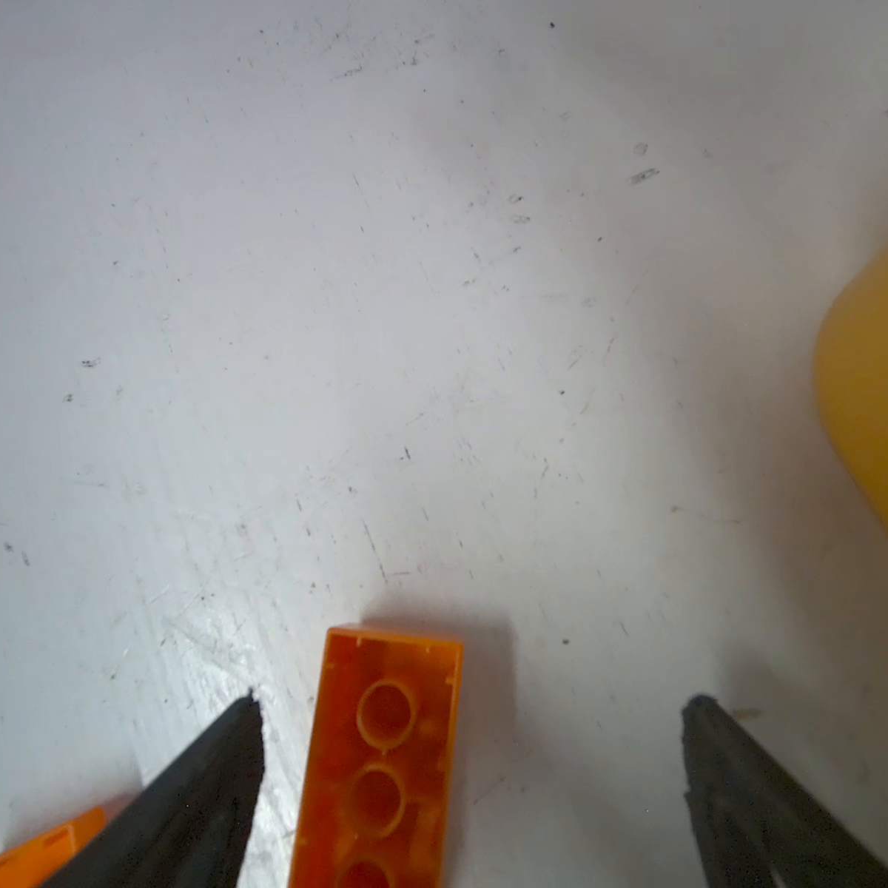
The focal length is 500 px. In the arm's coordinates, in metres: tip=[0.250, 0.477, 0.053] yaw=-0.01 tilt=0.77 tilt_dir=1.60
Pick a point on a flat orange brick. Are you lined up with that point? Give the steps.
Flat orange brick: pixel (381, 768)
Where the gripper would land if it went straight down: (474, 688)
Gap right in the picture ≈ -0.020 m
Gap up in the picture ≈ -0.012 m
Picture right, in the arm's axes = (cos(yaw), sin(yaw)) = (cos(-0.01), sin(-0.01)) = (1.000, -0.010)
Picture up, in the arm's axes = (-sin(yaw), cos(yaw)) = (0.010, 1.000)
Move = gap right × picture right + gap up × picture up = -0.020 × (1.000, -0.010) + (-0.012) × (0.010, 1.000) = (-0.020, -0.012) m
New position = tip + move = (0.250, 0.477) + (-0.020, -0.012) = (0.230, 0.465) m
Length of the move = √((-0.020)² + (-0.012)²) = 0.023 m
Lined up (within 0.02 m)? 0.023 ≥ 0.02, so no
